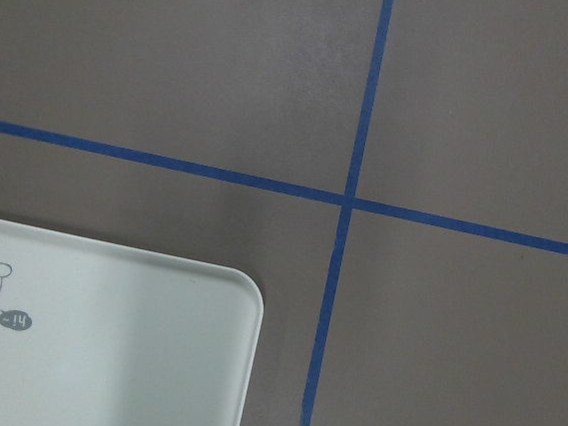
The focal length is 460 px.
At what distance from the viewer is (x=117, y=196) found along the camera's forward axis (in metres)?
0.41

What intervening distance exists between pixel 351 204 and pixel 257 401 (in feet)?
0.62

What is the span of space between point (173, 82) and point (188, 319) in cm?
21.5

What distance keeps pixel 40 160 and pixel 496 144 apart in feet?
1.36

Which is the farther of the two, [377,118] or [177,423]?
[377,118]

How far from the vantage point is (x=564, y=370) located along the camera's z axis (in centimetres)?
40.0

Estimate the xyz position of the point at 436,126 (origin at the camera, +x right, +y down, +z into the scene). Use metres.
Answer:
(0.142, -0.081, 0.426)

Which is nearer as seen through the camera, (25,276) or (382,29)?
(25,276)

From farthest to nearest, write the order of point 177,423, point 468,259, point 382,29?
point 382,29 > point 468,259 > point 177,423

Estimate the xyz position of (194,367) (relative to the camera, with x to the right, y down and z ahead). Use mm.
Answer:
(-76, 131, 390)

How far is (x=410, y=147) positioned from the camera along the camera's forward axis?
42.3 cm

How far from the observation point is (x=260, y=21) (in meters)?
0.44

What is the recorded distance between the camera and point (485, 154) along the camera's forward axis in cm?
42.4

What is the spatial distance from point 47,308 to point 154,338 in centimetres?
9.4

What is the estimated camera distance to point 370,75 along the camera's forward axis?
0.43 metres

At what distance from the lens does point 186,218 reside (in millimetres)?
409

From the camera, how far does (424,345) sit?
39.9 cm

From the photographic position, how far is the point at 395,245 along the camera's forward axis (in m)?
0.41

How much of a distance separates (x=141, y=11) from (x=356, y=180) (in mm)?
256

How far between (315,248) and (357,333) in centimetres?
8.2

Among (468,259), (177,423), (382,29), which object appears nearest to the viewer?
(177,423)

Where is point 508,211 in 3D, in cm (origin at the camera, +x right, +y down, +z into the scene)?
(20.5, -0.2, 41.8)
